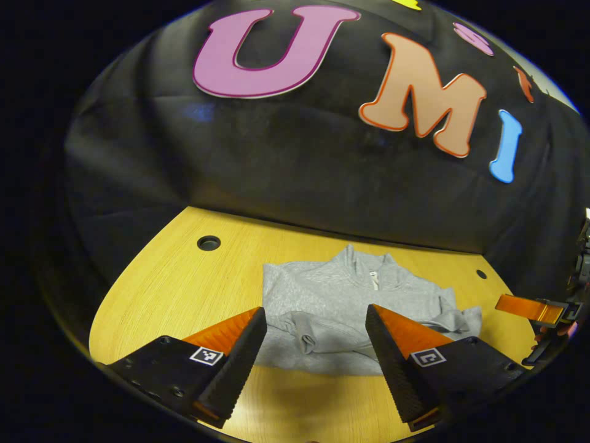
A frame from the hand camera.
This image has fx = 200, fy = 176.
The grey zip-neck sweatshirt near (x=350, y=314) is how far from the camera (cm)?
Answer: 25.4 centimetres
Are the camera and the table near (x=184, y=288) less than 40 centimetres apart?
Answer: yep
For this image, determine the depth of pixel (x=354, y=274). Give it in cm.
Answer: 35.3 centimetres
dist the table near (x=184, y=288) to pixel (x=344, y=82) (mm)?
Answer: 494 millimetres
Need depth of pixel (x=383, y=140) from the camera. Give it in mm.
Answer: 326 millimetres
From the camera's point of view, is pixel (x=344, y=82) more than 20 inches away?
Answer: nope
